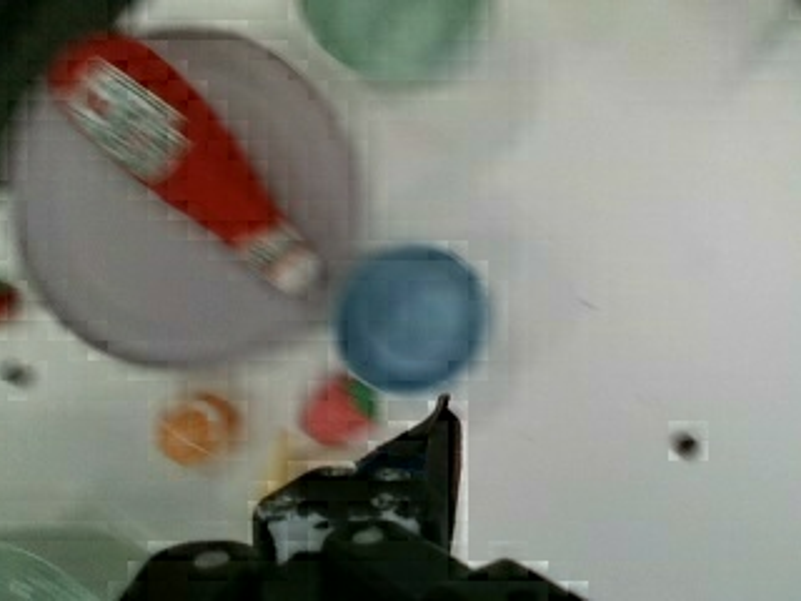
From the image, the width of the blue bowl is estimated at 10 cm.
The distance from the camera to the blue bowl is 49 cm.
